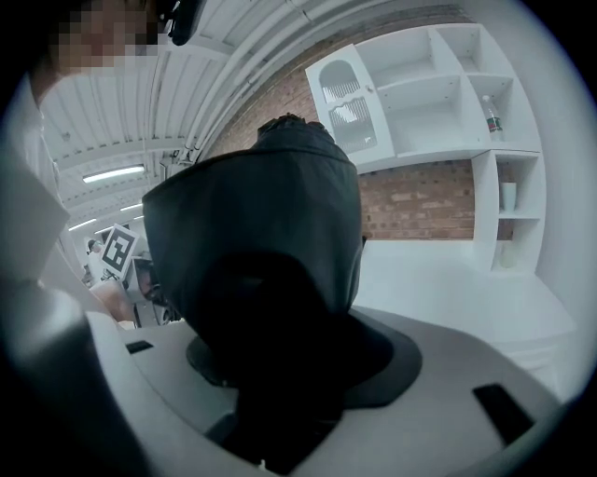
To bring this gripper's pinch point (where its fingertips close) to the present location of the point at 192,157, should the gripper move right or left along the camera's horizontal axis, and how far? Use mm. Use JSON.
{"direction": "left", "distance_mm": 2152}

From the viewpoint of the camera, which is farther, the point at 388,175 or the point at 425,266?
the point at 388,175

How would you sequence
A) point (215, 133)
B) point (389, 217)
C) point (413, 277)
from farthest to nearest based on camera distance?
1. point (215, 133)
2. point (389, 217)
3. point (413, 277)

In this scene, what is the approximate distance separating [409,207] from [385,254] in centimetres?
32.3

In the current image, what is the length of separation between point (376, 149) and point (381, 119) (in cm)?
13.1

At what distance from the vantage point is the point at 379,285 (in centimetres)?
52.9

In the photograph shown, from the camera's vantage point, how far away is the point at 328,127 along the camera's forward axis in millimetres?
572

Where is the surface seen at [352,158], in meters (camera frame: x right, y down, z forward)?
(0.214, -0.341, 0.558)

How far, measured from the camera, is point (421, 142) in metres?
0.519

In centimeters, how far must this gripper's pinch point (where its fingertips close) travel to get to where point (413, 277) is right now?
63.4

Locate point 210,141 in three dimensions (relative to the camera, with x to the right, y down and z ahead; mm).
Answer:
(-1605, -1640, 1891)

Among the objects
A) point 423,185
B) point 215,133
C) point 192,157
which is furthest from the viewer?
point 192,157

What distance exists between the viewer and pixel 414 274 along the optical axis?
0.514 metres

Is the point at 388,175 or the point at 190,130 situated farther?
the point at 190,130

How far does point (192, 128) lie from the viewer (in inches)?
53.14

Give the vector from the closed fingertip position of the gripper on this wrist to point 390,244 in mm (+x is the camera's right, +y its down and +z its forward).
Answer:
(538, -1, 675)

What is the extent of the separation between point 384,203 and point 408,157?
0.369 m

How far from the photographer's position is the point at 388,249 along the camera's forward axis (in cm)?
77.0

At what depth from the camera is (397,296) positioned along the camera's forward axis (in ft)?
1.424

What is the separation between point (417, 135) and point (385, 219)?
52.6 centimetres

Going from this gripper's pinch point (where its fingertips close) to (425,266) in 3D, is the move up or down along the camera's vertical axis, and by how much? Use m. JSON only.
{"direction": "down", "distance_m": 0.091}

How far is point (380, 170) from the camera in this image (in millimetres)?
759

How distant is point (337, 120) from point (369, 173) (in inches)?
15.67

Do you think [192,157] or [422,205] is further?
[192,157]

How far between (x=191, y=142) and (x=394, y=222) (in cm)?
286.9

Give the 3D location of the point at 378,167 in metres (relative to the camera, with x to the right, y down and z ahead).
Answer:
(0.391, -0.361, 0.644)

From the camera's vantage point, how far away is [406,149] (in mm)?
576
